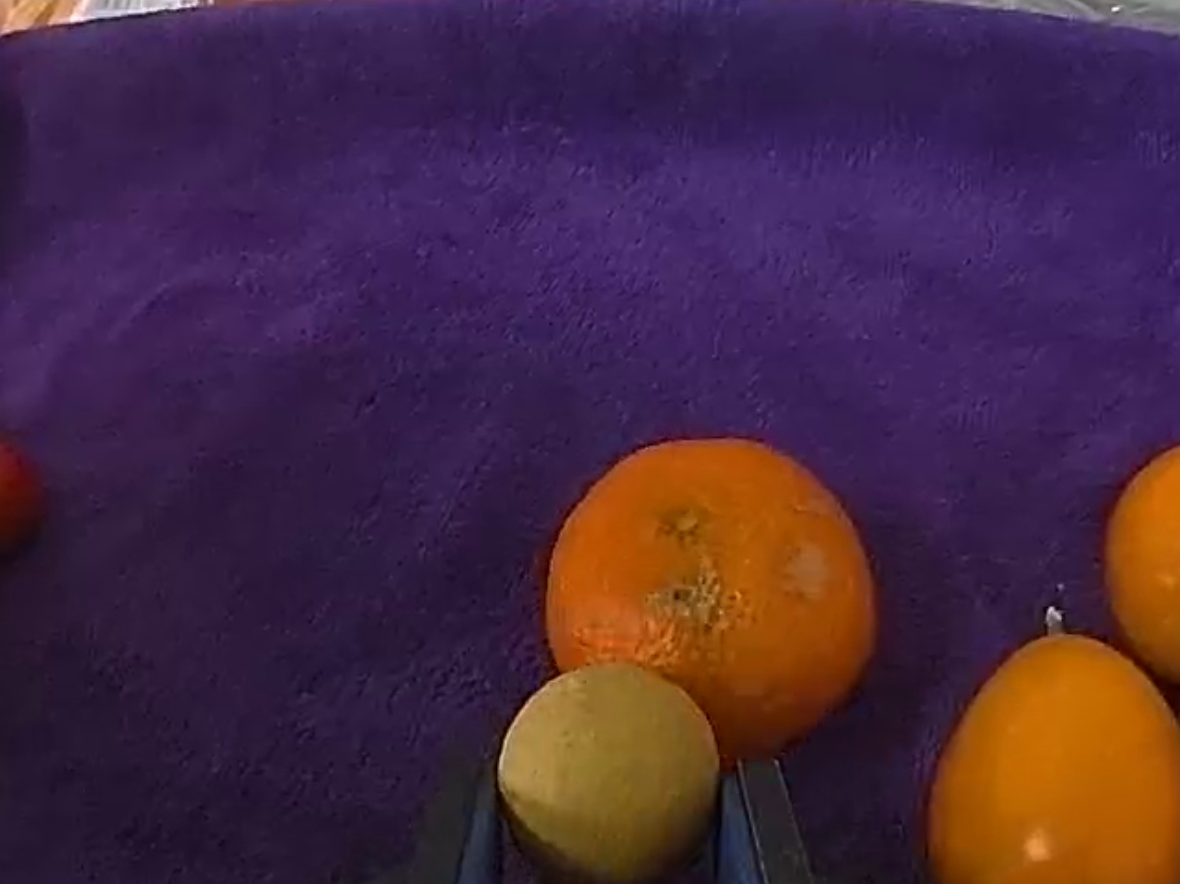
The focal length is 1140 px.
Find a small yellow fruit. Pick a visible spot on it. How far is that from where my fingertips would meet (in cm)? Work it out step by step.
Where the fingertips would meet: pixel (618, 819), depth ≈ 12.9 cm
Small yellow fruit: pixel (609, 801), depth ≈ 10.8 cm
Forward = object depth − fingertip depth = 10.8 − 12.9 = -2.1 cm
Right of the fingertips ≈ -0.1 cm
Down from the fingertips ≈ -0.8 cm
Straight-line distance = √(forward² + right² + down²) = √((-2.1)² + (-0.1)² + (-0.8)²) = 2.2 cm
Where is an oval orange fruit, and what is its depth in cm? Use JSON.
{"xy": [1062, 810], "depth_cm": 10.9}
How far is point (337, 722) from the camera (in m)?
0.157
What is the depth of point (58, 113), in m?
0.257
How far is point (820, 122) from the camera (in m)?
0.216
